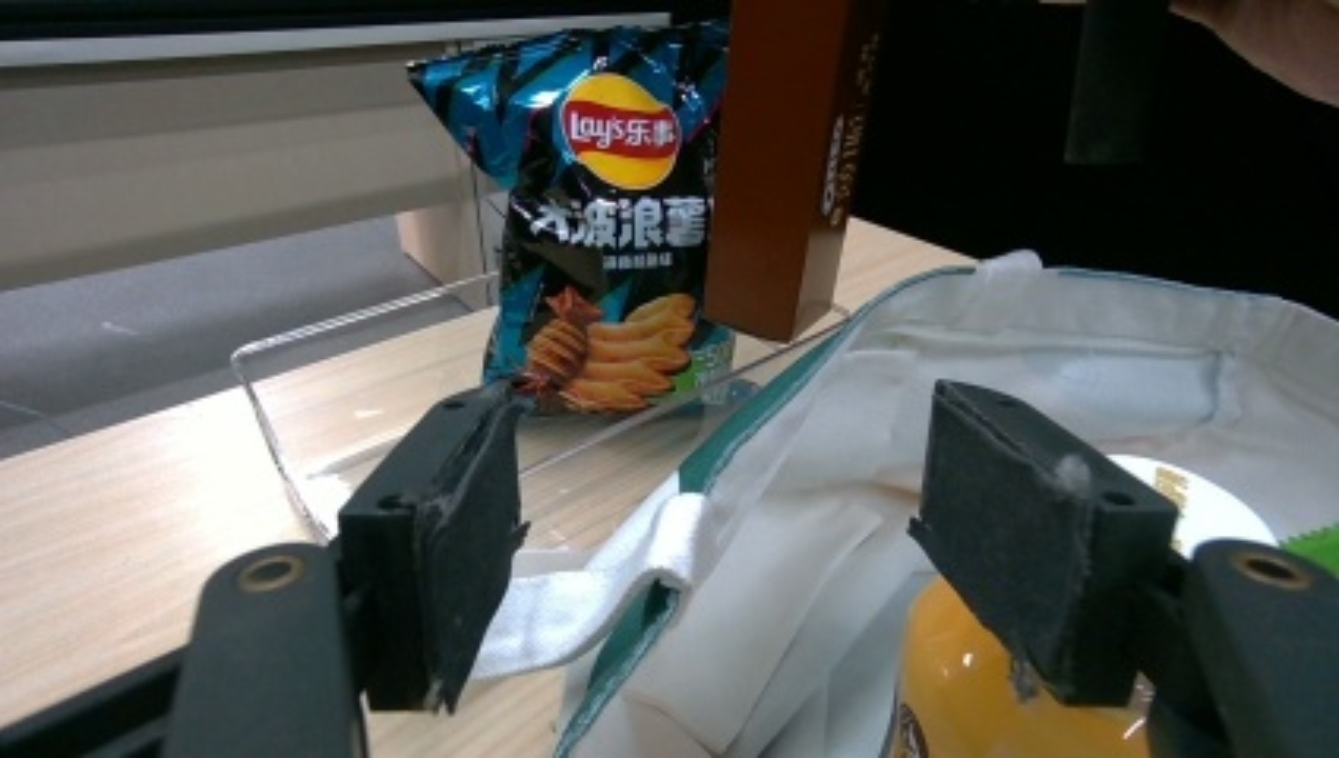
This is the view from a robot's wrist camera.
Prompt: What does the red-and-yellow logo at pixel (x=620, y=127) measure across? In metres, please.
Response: 0.055 meters

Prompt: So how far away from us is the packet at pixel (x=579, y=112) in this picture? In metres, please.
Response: 0.302 meters

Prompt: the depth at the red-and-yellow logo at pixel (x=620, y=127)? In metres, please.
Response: 0.310 meters

